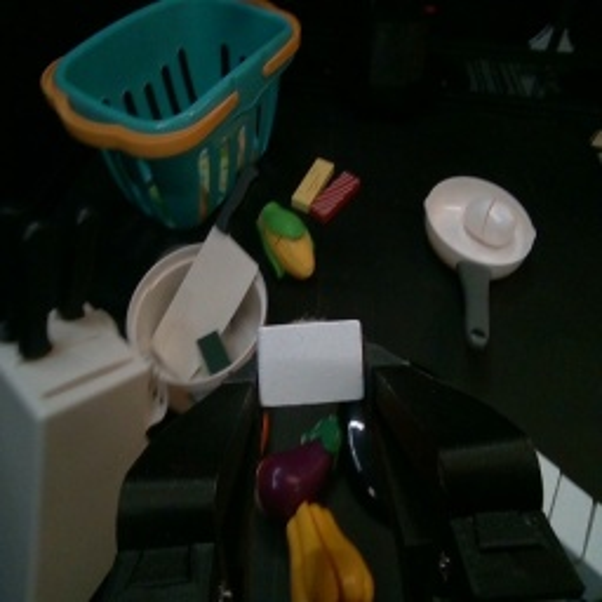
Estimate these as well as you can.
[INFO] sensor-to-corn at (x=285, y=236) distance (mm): 367
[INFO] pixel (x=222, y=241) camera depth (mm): 315
